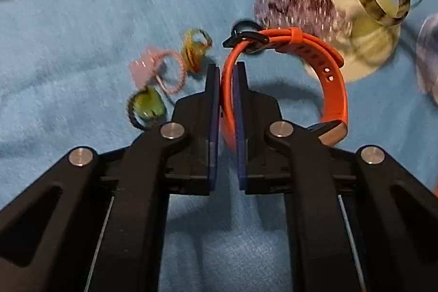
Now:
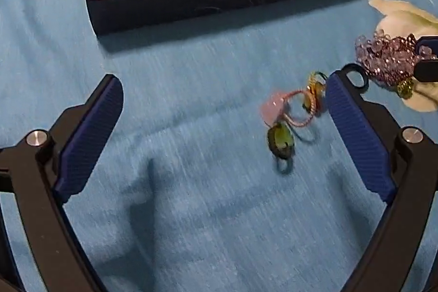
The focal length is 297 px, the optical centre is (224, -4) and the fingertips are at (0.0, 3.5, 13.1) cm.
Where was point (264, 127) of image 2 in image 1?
[133, 89]
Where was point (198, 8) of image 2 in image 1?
out of view
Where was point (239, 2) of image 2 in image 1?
out of view
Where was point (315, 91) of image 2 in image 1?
[192, 53]
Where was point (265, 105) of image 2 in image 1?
[134, 64]
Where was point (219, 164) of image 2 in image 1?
[82, 130]
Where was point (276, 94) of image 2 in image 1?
[147, 51]
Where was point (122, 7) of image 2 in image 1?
out of view
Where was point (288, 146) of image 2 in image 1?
[155, 116]
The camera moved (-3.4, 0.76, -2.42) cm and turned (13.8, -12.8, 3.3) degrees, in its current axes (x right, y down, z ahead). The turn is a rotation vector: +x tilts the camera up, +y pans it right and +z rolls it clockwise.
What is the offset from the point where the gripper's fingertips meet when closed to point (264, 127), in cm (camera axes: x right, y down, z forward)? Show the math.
In image 1: (133, 89)
Lens distortion: too large to triangulate
Depth by eye ~ 15.4 cm
Right of the camera ~ 2.2 cm
Down from the camera ~ 7.3 cm
Offset = (right, down, depth) - fingertips = (2.2, 7.3, 15.4) - (0.0, 3.5, 13.1) = (2.2, 3.8, 2.3) cm
Between the fingers? no
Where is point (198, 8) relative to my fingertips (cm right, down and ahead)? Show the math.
In image 1: out of view, so can't triangulate
Depth by eye ~ 20.6 cm
Right of the camera = (x - centre x) * depth / focal length = (198 - 224) * 20.6 / 297 = -1.8 cm
Down from the camera = (y - centre y) * depth / focal length = (8 - (-4)) * 20.6 / 297 = 0.8 cm
Offset = (right, down, depth) - fingertips = (-1.8, 0.8, 20.6) - (0.0, 3.5, 13.1) = (-1.8, -2.7, 7.5) cm
Between the fingers? no
